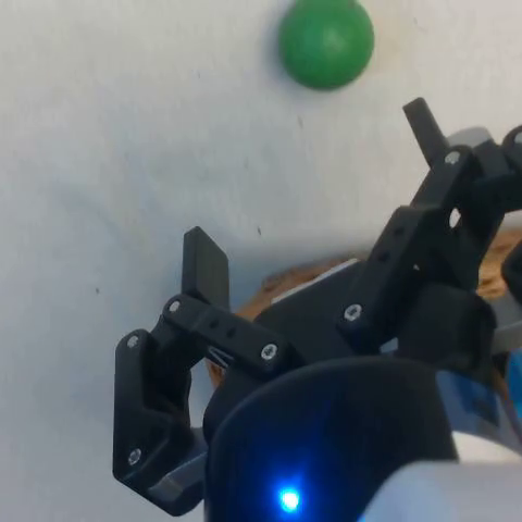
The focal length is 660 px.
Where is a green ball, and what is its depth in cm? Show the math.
Position in the image: (326, 35)
Edge pixels: (278, 44), (373, 44)
Size in the image = 373 - 278 = 95 px
Real size ≈ 4.2 cm
Distance = focal length * real size / size in the image = 660 * 4.2 / 95 = 29.2 cm
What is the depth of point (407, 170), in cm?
36.1
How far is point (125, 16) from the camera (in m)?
0.324
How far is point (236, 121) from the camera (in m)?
0.351
